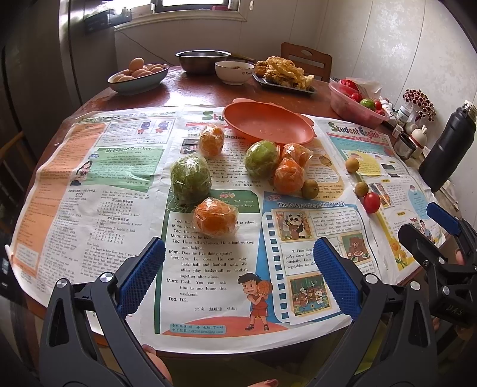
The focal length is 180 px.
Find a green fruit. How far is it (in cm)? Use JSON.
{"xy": [262, 156], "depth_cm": 21.2}
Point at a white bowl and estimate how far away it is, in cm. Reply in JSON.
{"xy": [232, 73], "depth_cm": 41.7}
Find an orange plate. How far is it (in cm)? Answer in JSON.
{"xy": [257, 120], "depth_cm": 32.5}
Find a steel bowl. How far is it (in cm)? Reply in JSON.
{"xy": [197, 62], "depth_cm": 45.5}
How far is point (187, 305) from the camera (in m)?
0.130
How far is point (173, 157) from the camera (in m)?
0.240
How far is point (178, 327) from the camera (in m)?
0.115
